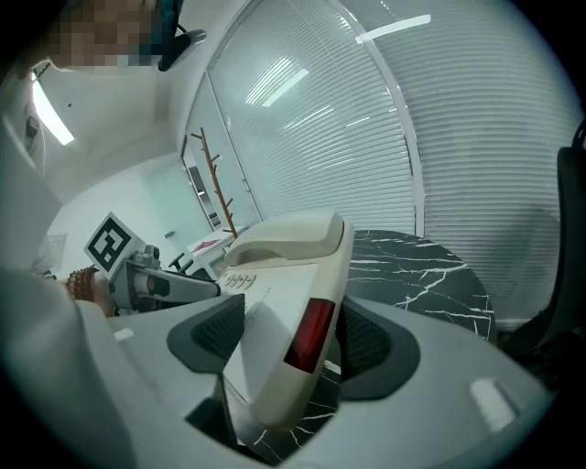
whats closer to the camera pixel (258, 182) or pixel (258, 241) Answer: pixel (258, 241)
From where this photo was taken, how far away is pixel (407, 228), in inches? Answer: 20.8 inches
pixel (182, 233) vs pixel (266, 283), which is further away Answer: pixel (182, 233)
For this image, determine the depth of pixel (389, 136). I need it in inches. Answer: 16.7 inches
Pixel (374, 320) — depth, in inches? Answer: 2.0 inches
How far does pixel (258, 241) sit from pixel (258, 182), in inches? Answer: 41.2 inches
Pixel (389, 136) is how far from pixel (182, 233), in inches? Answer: 134.5 inches
